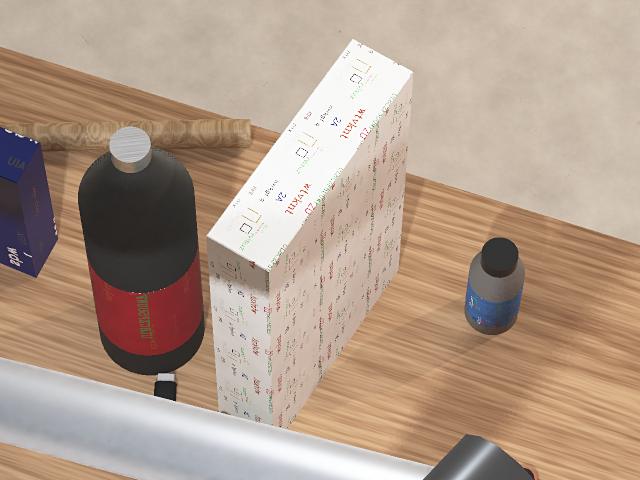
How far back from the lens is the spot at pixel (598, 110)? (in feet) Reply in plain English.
Along the camera's viewing axis, the spot at pixel (598, 110) is 9.8 feet out.

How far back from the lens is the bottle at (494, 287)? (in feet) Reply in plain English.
Along the camera's viewing axis, the bottle at (494, 287) is 6.7 feet out.

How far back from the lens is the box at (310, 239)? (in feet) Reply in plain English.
Along the camera's viewing axis, the box at (310, 239) is 6.0 feet out.

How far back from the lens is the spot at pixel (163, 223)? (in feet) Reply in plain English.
Along the camera's viewing axis, the spot at pixel (163, 223) is 6.2 feet out.

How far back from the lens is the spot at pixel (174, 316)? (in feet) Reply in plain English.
Along the camera's viewing axis, the spot at pixel (174, 316) is 6.6 feet out.

